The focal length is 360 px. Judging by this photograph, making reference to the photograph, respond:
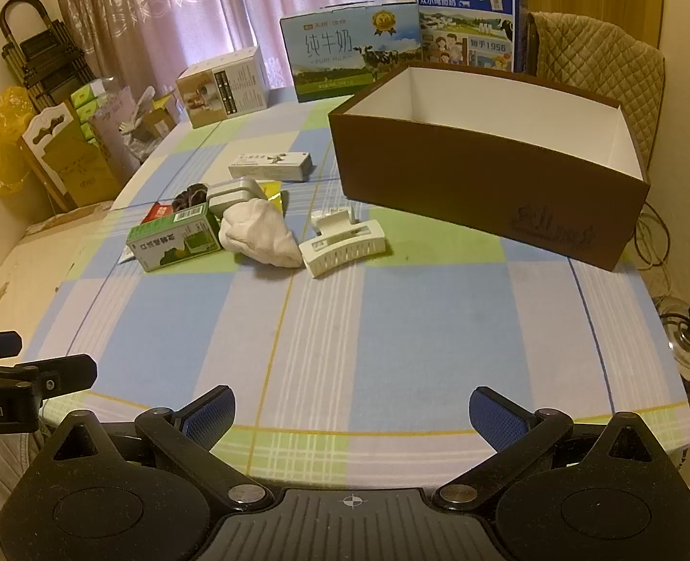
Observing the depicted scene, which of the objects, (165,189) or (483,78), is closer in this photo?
(483,78)

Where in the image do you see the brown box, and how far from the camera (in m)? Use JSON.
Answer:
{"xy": [479, 181], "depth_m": 0.339}

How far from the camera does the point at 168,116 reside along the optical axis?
1.112 metres

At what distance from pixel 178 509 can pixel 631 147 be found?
1.582 ft

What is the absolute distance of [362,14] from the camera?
57.3 centimetres

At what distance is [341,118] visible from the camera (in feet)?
1.206

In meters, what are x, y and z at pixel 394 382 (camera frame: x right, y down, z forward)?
(0.040, 0.082, 0.282)

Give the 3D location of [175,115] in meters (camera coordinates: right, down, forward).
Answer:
(-0.631, -0.623, 1.142)

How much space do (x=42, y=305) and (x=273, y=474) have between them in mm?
1135

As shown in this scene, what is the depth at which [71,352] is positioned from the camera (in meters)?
0.355

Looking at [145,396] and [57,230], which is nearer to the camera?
[145,396]

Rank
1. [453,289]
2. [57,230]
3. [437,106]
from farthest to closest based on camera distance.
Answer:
[57,230]
[437,106]
[453,289]

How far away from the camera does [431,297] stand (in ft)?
1.100

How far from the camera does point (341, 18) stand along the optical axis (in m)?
0.579

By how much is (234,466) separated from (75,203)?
1500 millimetres

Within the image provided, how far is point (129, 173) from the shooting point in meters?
1.240

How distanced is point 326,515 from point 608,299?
1.201 ft

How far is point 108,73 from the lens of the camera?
1440mm
